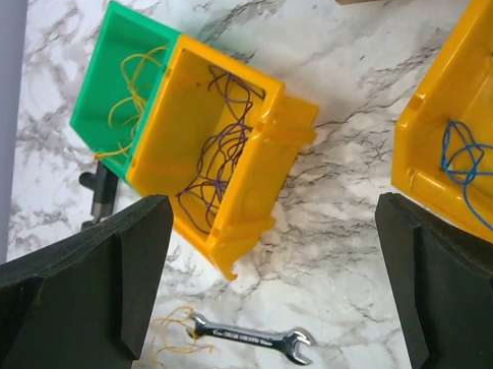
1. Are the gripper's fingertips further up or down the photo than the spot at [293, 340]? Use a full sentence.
In the photo, the gripper's fingertips appear further up.
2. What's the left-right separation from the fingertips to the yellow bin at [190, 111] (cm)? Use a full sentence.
The horizontal offset in the image from the tool tip to the yellow bin at [190, 111] is 8.5 cm left.
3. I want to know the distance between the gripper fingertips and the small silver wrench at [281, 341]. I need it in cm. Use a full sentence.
From the fingertips, the distance to the small silver wrench at [281, 341] comes to 25.1 cm.
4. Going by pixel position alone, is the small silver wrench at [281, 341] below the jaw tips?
Yes.
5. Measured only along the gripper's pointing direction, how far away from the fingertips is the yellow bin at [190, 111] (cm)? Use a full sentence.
The remaining forward travel before the fingers are even with the yellow bin at [190, 111] is 18.7 cm.
